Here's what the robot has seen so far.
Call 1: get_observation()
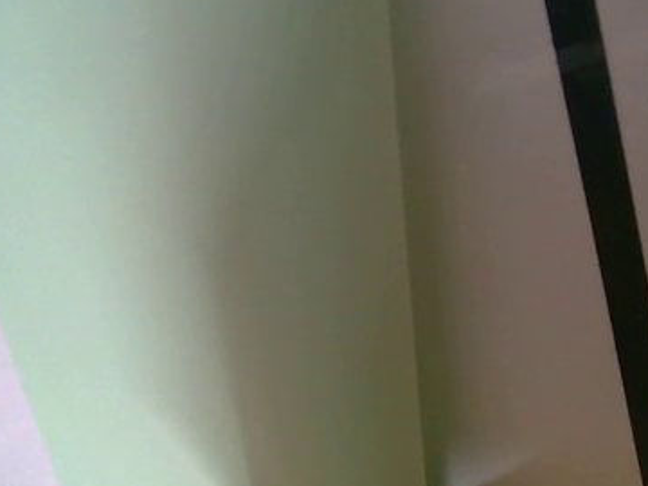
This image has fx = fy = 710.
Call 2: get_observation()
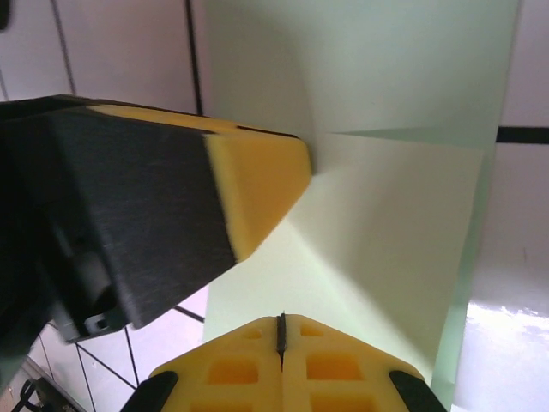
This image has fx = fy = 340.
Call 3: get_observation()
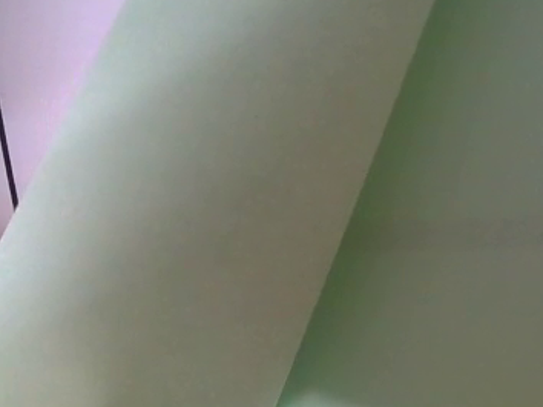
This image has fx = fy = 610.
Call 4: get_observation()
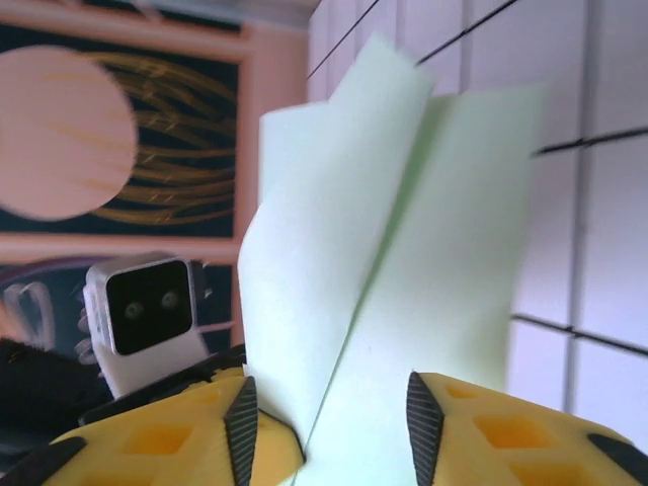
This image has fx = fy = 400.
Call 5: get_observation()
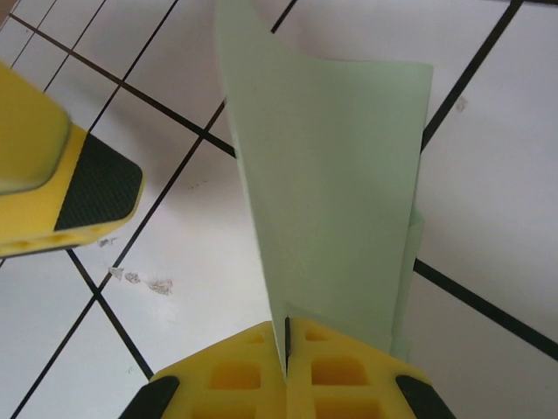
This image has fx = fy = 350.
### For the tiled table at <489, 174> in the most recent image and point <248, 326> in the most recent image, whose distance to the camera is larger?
Point <248, 326> in the most recent image.

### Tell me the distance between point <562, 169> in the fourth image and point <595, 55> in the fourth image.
58 mm.

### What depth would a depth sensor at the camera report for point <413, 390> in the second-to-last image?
94 mm.

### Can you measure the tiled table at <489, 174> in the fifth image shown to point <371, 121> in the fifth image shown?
46 mm.

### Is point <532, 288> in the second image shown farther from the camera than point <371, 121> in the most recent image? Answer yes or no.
No.

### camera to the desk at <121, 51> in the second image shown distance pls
154 mm.

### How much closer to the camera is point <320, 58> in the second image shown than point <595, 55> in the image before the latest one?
99 mm.

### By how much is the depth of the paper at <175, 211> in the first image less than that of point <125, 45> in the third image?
22 mm.

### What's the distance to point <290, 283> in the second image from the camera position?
136 mm.

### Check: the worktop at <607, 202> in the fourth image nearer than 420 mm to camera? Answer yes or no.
Yes.

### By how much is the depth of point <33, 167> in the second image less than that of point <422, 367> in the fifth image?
23 mm.

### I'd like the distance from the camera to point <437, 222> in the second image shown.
96 mm.

